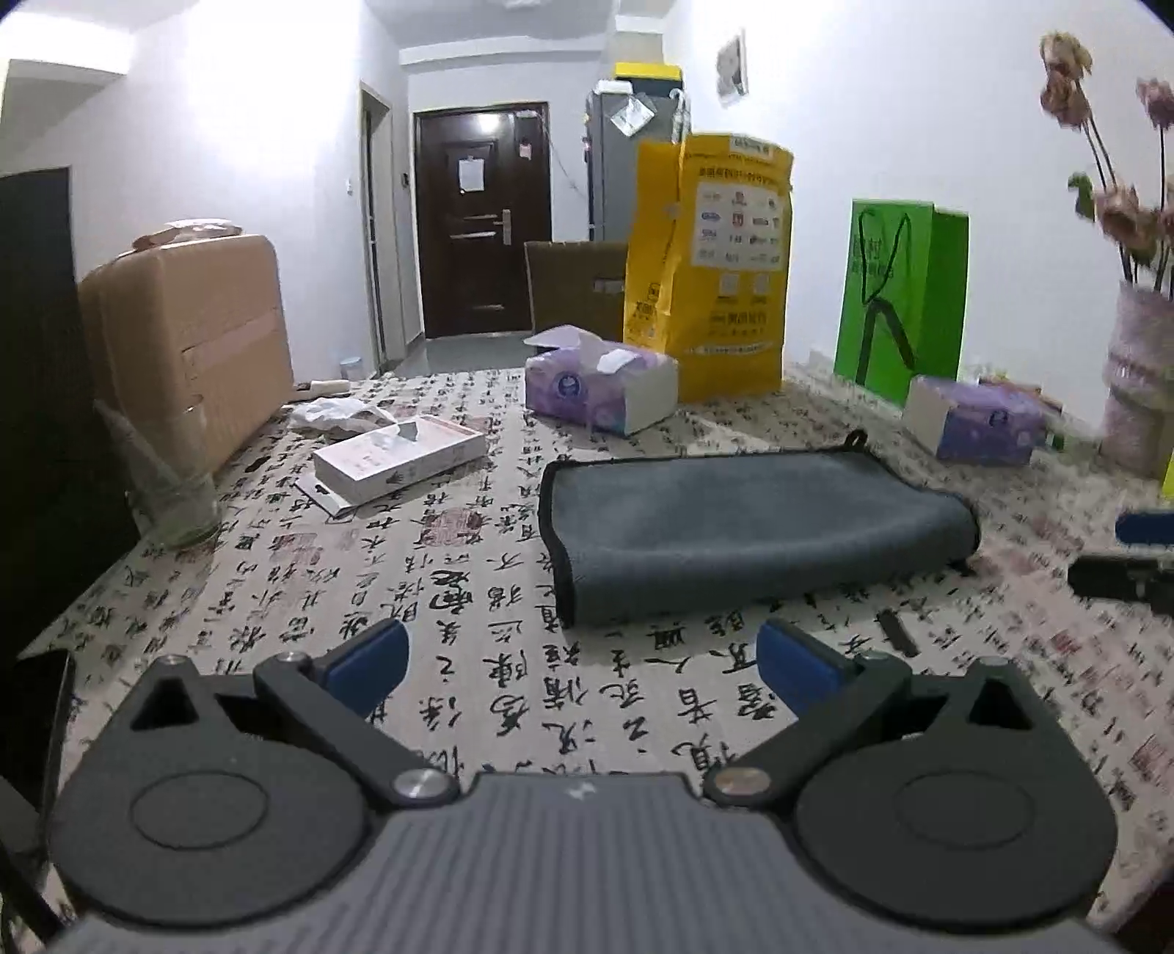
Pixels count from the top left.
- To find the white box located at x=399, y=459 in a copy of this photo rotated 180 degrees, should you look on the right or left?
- right
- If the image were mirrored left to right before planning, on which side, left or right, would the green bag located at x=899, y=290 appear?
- left
